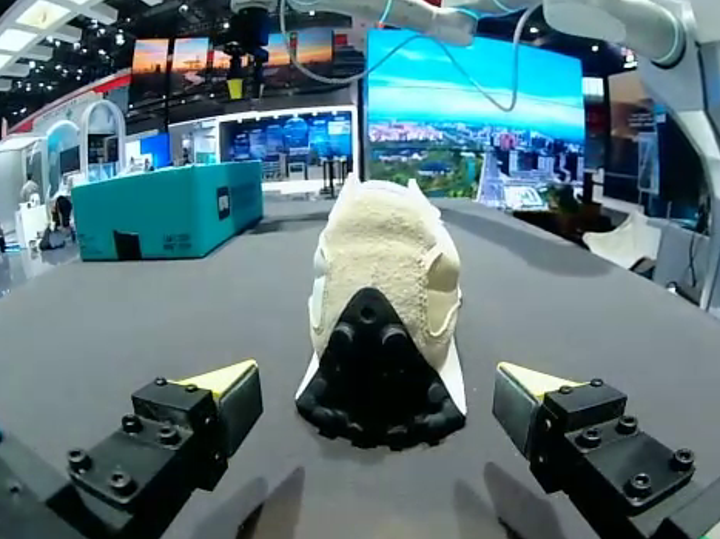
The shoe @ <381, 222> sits 0.13 metres from the camera.
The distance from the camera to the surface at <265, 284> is 0.36 metres.
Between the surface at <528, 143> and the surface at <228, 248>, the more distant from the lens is the surface at <528, 143>.
